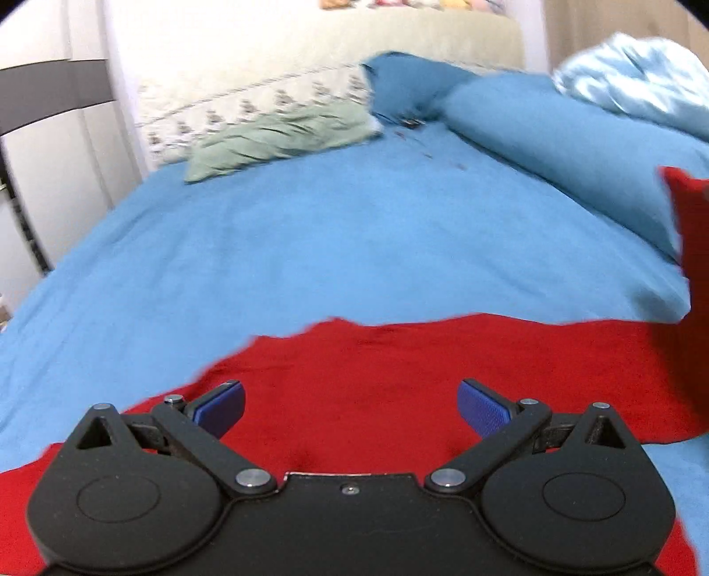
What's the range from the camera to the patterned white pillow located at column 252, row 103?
Approximately 1181 millimeters.
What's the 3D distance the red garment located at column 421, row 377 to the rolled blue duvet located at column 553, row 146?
Close to 492 millimeters.
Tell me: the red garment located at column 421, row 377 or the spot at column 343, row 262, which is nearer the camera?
the red garment located at column 421, row 377
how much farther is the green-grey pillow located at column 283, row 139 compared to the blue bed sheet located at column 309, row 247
The gap is 467 millimeters.
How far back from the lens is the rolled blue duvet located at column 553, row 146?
Somewhere near 446 millimeters.
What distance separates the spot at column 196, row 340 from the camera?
Estimated at 333 millimeters.
